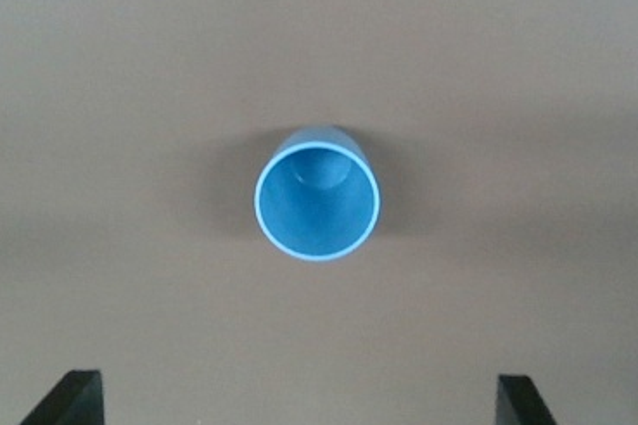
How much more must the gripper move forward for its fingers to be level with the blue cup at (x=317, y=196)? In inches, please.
roughly 14.1 inches
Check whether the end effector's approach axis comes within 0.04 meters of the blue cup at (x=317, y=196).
yes
